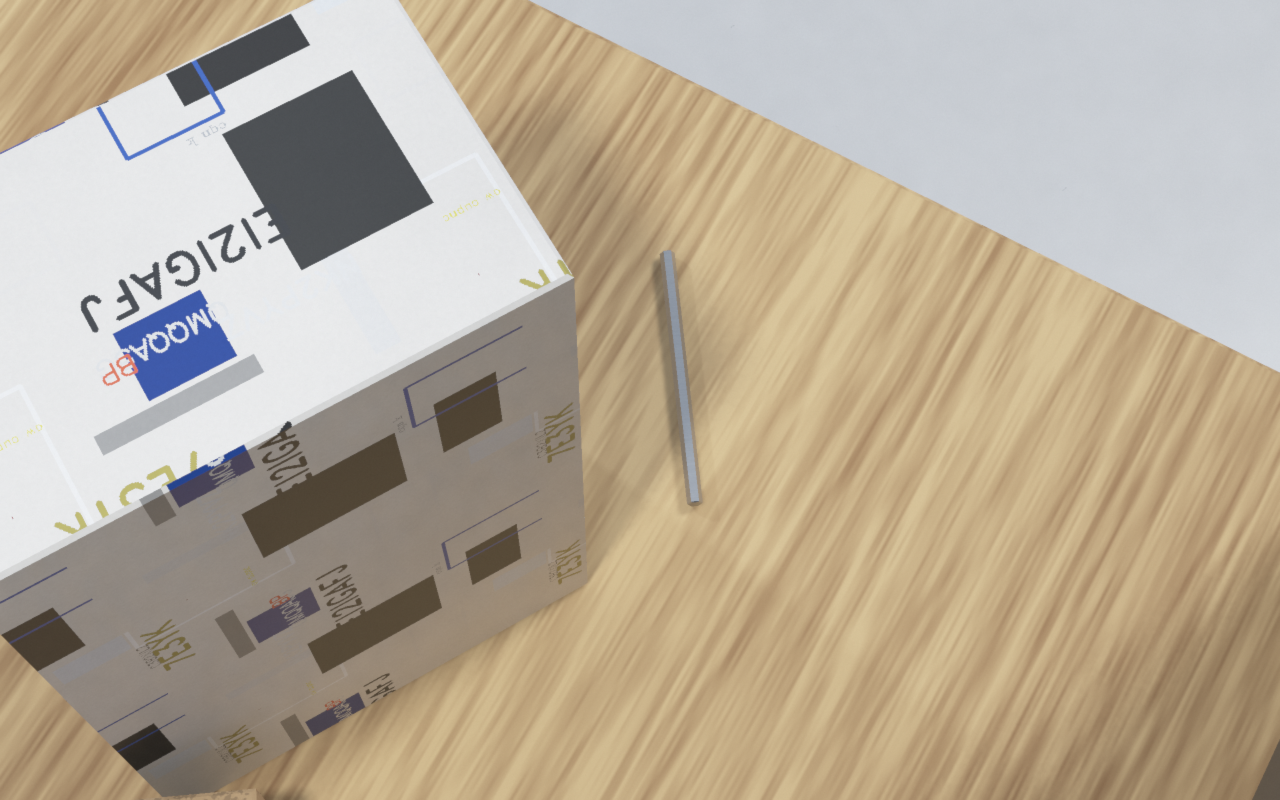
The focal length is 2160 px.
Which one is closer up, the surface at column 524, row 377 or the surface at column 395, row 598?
the surface at column 524, row 377
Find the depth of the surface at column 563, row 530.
444mm
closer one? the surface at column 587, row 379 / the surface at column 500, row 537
the surface at column 500, row 537
